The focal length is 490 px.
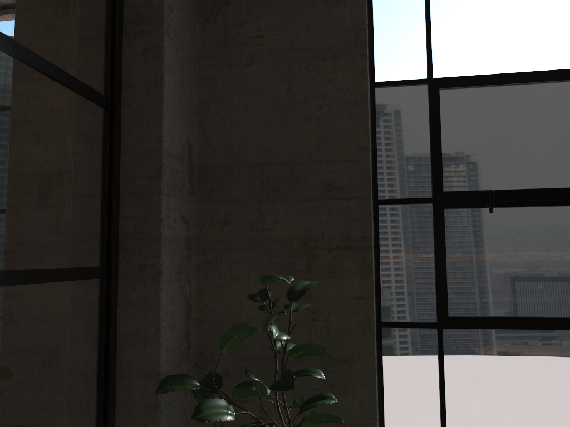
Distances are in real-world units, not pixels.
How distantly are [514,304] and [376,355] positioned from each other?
72 cm

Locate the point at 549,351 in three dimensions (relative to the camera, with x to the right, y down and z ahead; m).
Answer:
(1.26, 0.66, 2.36)

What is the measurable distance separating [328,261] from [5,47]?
1.64 m

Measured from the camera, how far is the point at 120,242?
2228mm

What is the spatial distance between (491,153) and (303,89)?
3.31ft

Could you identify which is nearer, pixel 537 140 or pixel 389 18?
pixel 537 140

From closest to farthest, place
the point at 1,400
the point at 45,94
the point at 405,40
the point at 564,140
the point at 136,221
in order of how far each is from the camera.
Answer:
1. the point at 1,400
2. the point at 45,94
3. the point at 136,221
4. the point at 564,140
5. the point at 405,40

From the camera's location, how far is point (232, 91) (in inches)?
105

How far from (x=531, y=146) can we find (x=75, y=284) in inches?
86.8

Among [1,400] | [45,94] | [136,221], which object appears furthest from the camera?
[136,221]

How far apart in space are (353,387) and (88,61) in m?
1.93

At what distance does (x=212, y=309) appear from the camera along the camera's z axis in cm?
258

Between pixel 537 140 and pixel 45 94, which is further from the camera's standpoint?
pixel 537 140

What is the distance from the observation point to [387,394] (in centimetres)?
247

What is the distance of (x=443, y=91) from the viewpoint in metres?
2.55

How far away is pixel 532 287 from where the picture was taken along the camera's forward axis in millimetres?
2399

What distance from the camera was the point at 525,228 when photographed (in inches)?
95.6

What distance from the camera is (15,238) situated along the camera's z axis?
1.62m

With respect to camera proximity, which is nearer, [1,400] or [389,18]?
[1,400]

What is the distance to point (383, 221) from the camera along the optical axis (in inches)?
100

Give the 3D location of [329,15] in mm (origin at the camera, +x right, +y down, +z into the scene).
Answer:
(234, -1050, 2613)

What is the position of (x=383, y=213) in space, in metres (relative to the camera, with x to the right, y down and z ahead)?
(0.51, 0.00, 2.55)

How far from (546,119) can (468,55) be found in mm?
504
